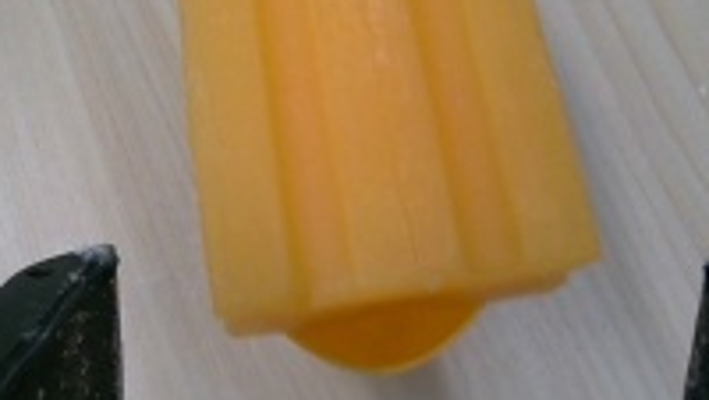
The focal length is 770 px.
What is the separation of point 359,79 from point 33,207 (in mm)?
127

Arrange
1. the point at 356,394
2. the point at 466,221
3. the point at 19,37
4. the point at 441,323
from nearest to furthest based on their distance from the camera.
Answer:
the point at 466,221, the point at 441,323, the point at 356,394, the point at 19,37

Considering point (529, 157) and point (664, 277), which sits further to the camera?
point (664, 277)

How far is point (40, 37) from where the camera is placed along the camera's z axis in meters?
0.24

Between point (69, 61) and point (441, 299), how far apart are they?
6.18 inches

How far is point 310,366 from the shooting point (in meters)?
0.21

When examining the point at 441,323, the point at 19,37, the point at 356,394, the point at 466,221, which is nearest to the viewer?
the point at 466,221

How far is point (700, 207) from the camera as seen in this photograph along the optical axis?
0.774 feet

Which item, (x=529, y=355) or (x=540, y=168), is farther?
(x=529, y=355)

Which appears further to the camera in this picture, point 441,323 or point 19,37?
point 19,37

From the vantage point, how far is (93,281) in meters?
0.09

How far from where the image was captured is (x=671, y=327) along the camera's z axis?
0.22 meters

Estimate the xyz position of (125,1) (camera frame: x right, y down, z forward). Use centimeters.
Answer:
(-7.5, -6.4, 25.1)

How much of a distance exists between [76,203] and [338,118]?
116 millimetres

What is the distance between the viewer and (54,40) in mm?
245

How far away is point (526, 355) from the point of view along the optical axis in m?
0.22

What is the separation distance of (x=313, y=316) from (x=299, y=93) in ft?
0.14

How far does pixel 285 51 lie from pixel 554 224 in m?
0.06

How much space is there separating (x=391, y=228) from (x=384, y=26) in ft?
0.13

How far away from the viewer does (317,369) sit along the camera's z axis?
21.5 centimetres

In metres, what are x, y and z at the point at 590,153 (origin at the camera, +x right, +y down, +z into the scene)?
(0.072, -0.014, 0.240)

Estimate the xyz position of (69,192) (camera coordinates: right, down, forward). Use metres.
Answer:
(-0.086, -0.002, 0.229)

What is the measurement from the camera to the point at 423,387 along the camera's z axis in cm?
21.5
